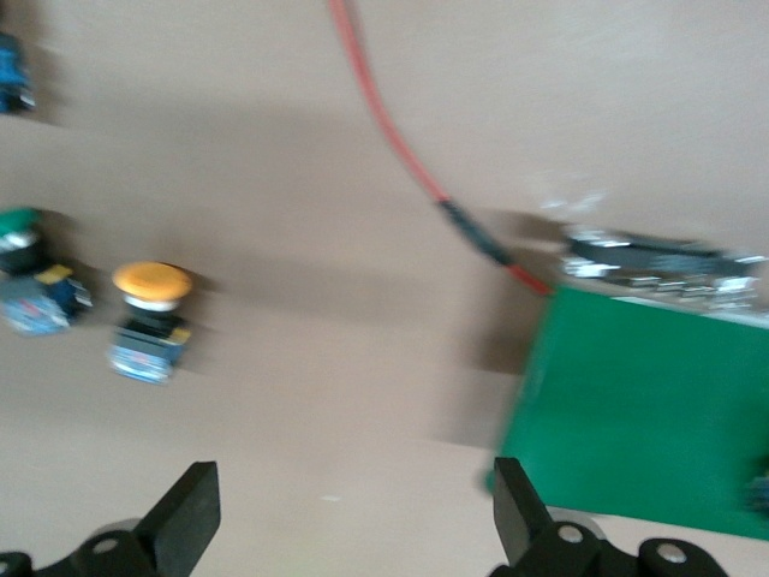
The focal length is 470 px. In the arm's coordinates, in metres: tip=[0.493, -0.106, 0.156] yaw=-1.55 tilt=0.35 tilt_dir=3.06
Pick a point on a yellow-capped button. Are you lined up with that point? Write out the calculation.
Yellow-capped button: pixel (148, 281)
Spot straight below the gripper: (380, 281)
Gap right in the image ≈ -0.147 m
Gap up in the image ≈ 0.011 m
Image right, in the arm's axes = (cos(yaw), sin(yaw)) = (cos(-1.55), sin(-1.55)) = (0.021, -1.000)
Image up, in the arm's axes = (-sin(yaw), cos(yaw)) = (1.000, 0.021)
Move = gap right × image right + gap up × image up = -0.147 × (0.021, -1.000) + 0.011 × (1.000, 0.021) = (0.008, 0.147) m
Goal = tip + move = (0.493, -0.106) + (0.008, 0.147) = (0.501, 0.041) m
Length of the move = √(0.008² + 0.147²) = 0.147 m
Lined up (within 0.02 m)? 0.147 ≥ 0.02, so no
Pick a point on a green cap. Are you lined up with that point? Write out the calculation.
Green cap: pixel (17, 219)
Spot straight below the gripper: (380, 281)
Gap right in the image ≈ -0.225 m
Gap up in the image ≈ 0.052 m
Image right, in the arm's axes = (cos(yaw), sin(yaw)) = (cos(-1.55), sin(-1.55)) = (0.021, -1.000)
Image up, in the arm's axes = (-sin(yaw), cos(yaw)) = (1.000, 0.021)
Move = gap right × image right + gap up × image up = -0.225 × (0.021, -1.000) + 0.052 × (1.000, 0.021) = (0.047, 0.226) m
Goal = tip + move = (0.493, -0.106) + (0.047, 0.226) = (0.540, 0.120) m
Length of the move = √(0.047² + 0.226²) = 0.231 m
Lined up (within 0.02 m)? 0.231 ≥ 0.02, so no
